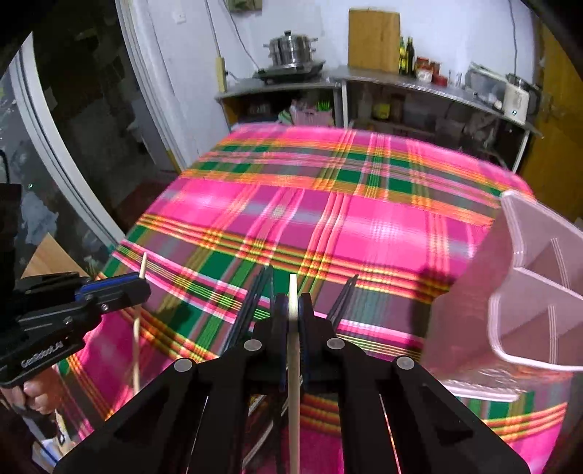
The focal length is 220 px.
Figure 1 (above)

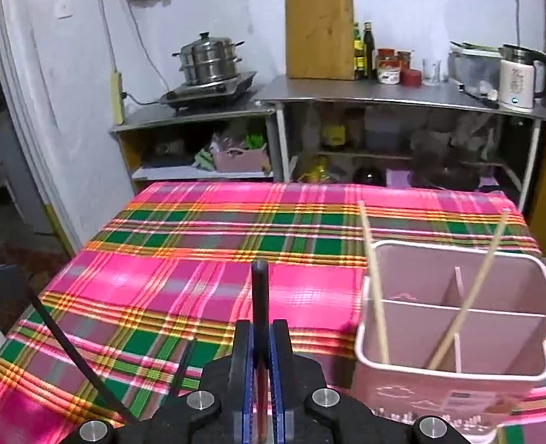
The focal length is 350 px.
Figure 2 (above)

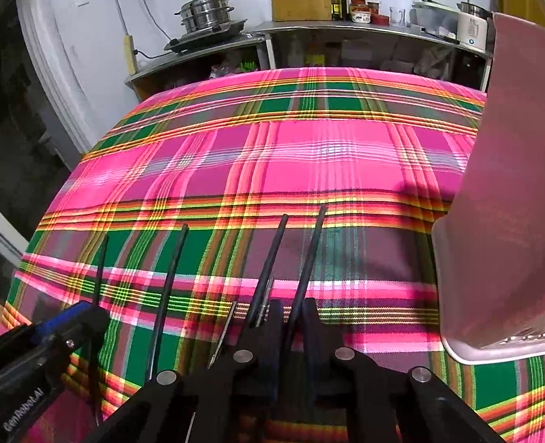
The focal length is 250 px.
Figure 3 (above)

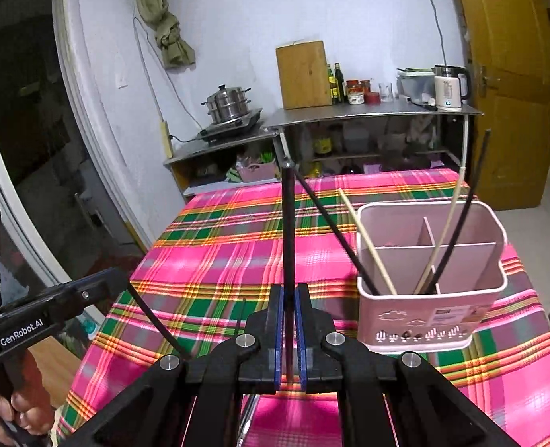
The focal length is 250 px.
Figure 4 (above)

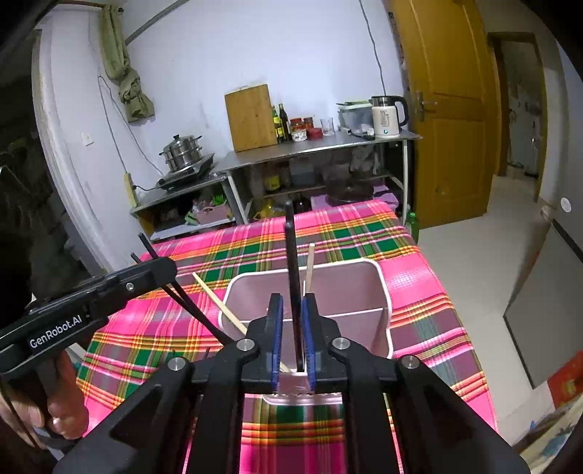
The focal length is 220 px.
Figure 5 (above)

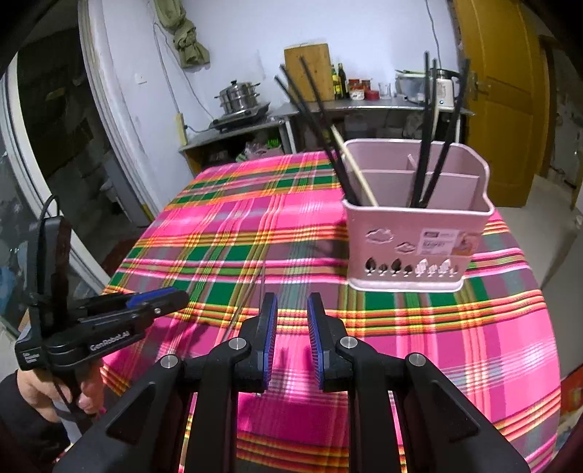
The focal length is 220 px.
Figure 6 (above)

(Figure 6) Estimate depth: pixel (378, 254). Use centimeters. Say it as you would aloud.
twenty-one centimetres

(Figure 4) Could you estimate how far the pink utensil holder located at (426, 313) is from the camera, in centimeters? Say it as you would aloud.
eighteen centimetres

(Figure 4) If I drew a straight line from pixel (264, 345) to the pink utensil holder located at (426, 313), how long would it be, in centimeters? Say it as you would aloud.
eighteen centimetres

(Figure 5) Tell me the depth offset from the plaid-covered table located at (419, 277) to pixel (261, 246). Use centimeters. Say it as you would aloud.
eighteen centimetres

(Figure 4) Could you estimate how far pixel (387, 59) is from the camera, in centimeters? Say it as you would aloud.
one hundred eighteen centimetres

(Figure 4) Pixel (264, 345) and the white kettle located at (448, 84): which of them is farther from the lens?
the white kettle located at (448, 84)

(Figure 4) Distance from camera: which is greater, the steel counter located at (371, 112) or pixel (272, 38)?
pixel (272, 38)

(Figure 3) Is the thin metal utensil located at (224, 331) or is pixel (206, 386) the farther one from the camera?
the thin metal utensil located at (224, 331)

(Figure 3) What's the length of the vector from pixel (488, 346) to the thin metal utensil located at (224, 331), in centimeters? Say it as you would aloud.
fourteen centimetres

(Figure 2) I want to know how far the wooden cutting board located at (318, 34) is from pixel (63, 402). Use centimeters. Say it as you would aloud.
one hundred fifty-eight centimetres

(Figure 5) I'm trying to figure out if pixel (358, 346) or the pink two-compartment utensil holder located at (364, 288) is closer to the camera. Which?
pixel (358, 346)

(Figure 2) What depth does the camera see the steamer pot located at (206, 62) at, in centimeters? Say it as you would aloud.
one hundred thirty-one centimetres

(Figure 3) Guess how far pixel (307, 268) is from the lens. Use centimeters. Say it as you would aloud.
fourteen centimetres

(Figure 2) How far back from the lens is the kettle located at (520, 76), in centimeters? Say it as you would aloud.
ninety centimetres

